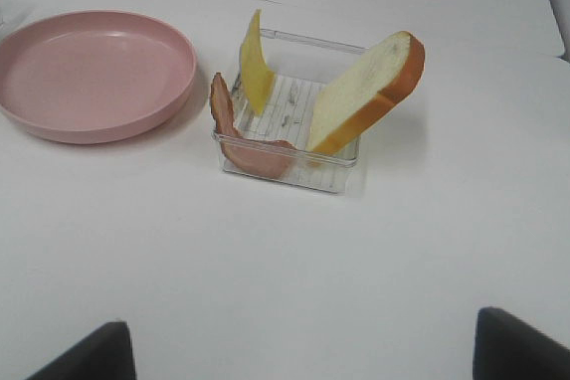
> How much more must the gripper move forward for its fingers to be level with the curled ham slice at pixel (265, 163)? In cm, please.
Still 35.2 cm.
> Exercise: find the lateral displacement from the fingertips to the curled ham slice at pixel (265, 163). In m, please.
Something like 0.023 m to the left.
